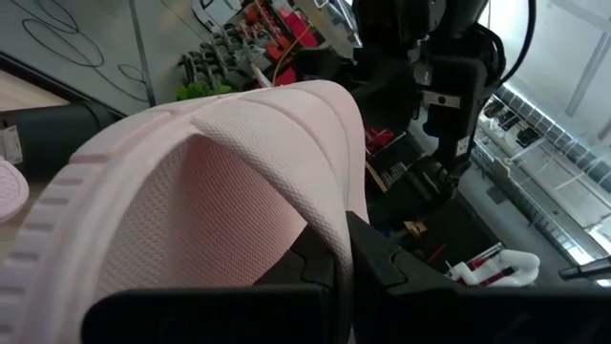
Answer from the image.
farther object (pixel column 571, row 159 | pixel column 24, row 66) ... pixel column 571, row 159
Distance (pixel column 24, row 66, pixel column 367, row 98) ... 56 cm
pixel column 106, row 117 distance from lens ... 42 cm
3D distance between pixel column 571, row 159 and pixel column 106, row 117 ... 397 cm
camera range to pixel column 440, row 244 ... 444 cm
